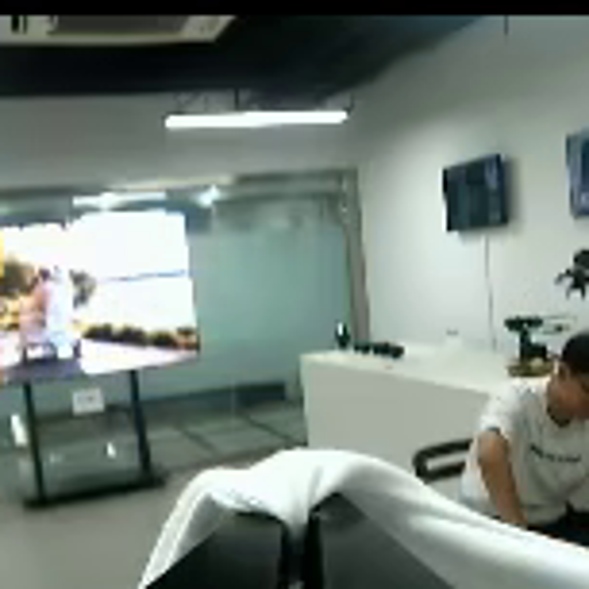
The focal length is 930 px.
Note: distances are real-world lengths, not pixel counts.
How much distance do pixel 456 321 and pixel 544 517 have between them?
2838mm

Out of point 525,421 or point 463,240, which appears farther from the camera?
point 463,240

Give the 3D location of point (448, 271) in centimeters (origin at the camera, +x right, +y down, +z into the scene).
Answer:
(96.9, -14.4, 584.9)

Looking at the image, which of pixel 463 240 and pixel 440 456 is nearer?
pixel 440 456

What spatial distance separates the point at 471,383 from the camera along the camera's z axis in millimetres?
4126

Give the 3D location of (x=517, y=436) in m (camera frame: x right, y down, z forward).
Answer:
(0.717, 0.457, 2.948)

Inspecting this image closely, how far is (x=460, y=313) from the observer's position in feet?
18.922

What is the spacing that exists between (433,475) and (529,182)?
7.658 feet

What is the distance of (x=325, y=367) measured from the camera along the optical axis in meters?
5.365

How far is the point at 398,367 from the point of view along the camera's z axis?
4.817m

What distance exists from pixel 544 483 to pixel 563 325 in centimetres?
179.2

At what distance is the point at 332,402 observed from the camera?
5309 mm

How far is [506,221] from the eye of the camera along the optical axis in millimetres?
5289

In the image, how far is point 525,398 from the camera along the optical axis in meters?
2.999

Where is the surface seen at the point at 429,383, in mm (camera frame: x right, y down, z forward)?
(634, 417, 4335)

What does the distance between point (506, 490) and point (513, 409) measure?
320 millimetres

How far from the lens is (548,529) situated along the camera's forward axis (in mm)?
3058

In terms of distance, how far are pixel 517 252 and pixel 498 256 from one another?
178 millimetres

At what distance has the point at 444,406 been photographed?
421.5cm

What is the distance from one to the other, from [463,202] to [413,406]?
1636 millimetres
